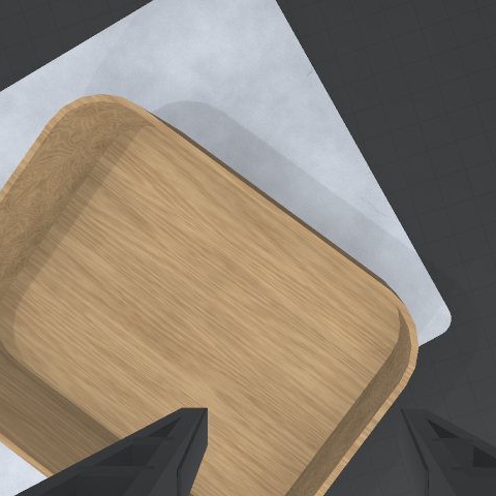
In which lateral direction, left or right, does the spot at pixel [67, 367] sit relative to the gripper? left
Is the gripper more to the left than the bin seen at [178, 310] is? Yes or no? no
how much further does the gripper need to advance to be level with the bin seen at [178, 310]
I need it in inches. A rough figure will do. 11in
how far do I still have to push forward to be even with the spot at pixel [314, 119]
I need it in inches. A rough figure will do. 11in
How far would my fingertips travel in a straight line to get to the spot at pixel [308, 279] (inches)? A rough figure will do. 11in
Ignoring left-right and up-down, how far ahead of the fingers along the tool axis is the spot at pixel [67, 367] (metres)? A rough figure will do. 0.28m
